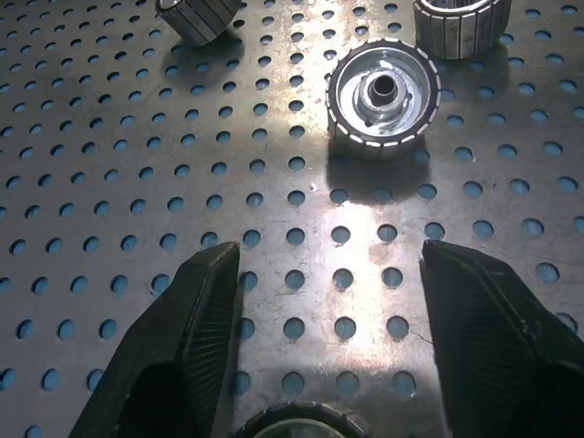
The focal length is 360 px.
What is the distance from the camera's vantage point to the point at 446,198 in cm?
12.3

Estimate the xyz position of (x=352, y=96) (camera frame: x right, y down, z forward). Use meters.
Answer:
(0.021, -0.043, 0.123)

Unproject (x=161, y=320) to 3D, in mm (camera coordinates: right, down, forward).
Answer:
(-25, 19, 68)

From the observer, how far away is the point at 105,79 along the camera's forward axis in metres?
0.17

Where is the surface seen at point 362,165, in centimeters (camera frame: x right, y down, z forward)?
(2.6, -2.0, 13.3)

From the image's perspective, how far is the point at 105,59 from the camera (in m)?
0.18

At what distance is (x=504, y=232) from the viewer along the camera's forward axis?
0.374ft

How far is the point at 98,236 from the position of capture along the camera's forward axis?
5.20 inches

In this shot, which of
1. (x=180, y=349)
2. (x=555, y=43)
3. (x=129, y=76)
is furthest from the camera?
(x=129, y=76)

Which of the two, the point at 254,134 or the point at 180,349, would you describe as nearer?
the point at 180,349

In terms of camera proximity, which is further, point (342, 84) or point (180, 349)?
point (342, 84)

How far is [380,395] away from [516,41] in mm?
156

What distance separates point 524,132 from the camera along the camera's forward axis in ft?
0.43

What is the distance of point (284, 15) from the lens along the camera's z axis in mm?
181

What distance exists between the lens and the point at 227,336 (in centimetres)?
9.5

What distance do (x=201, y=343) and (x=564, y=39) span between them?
18.5 cm

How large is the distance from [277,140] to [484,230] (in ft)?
0.27

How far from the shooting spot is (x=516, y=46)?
0.498 ft

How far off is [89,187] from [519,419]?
15.4cm

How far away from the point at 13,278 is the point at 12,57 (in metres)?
0.14

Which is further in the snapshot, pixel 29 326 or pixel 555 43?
pixel 555 43

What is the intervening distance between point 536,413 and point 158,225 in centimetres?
11.9

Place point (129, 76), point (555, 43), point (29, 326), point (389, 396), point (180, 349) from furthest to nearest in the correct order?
point (129, 76) > point (555, 43) > point (29, 326) > point (389, 396) > point (180, 349)
